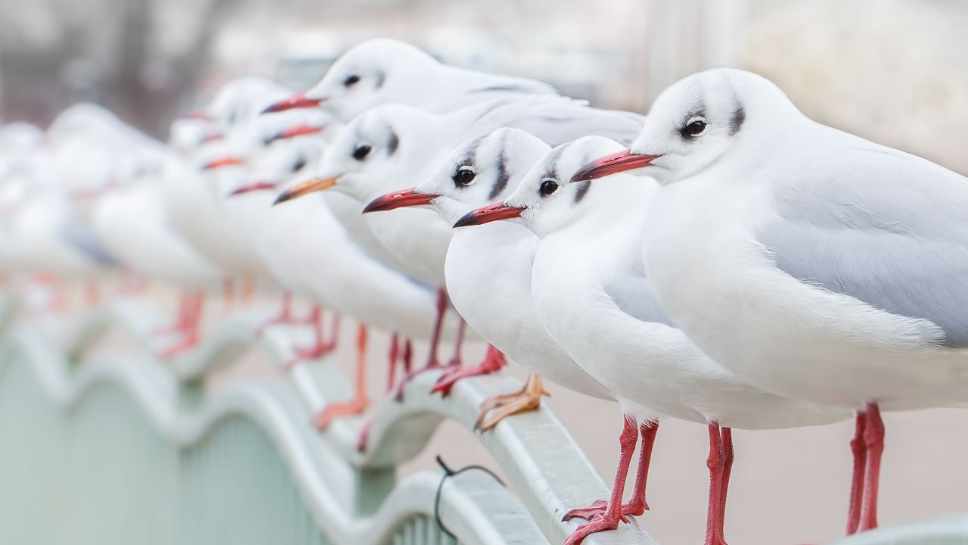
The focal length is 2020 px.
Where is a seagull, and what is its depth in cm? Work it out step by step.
Location: (418, 151)
Opposite edges: (282, 197), (633, 113)
Apparent span = √((633 - 282)² + (197 - 113)²) = 361 px
True span ≈ 25.0 cm
Depth = focal length × true span / apparent span = 2020 × 25.0 / 361 = 139.9 cm
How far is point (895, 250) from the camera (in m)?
1.03
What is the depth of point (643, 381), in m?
1.13
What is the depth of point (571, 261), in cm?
114.0
